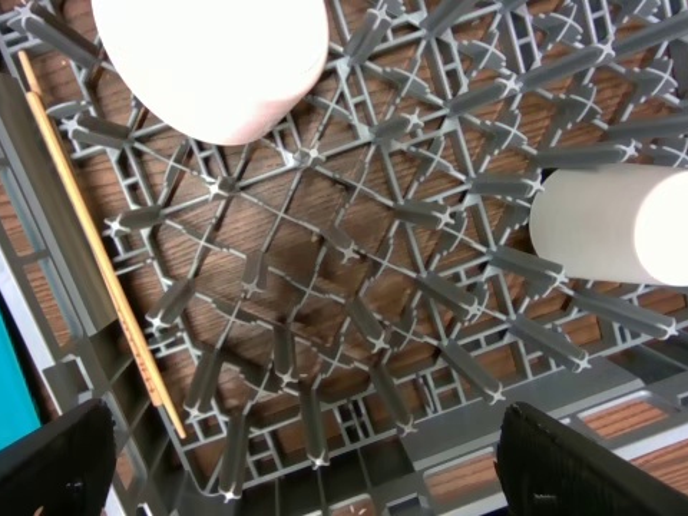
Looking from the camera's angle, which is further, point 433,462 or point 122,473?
point 433,462

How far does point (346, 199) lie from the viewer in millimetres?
321

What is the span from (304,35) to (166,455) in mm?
282

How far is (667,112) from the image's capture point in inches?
13.14

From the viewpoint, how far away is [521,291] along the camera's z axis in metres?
0.353

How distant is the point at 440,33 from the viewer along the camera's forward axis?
0.299m

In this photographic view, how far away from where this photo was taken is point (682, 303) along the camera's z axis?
36.7 cm

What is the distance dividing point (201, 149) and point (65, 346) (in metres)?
0.145

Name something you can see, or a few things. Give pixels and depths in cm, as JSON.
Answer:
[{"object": "white bowl", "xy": [211, 59], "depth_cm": 19.5}, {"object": "grey dish rack", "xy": [324, 288], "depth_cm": 33.2}, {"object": "white cup", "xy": [638, 225], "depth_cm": 23.6}]

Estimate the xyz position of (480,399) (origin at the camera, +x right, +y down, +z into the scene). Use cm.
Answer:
(10.1, 10.5, 35.4)

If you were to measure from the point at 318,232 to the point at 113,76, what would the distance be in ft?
0.556

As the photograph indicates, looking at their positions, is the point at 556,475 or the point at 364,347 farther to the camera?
the point at 364,347

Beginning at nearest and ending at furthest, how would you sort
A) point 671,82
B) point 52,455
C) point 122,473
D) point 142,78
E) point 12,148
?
point 52,455 → point 142,78 → point 12,148 → point 122,473 → point 671,82

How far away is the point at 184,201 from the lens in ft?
1.009

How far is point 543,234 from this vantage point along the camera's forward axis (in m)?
0.304

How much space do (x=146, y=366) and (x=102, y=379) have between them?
0.136 feet

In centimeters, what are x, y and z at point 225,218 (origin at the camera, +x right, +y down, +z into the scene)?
(-8.2, -2.7, 31.4)

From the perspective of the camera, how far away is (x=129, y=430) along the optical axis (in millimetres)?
270
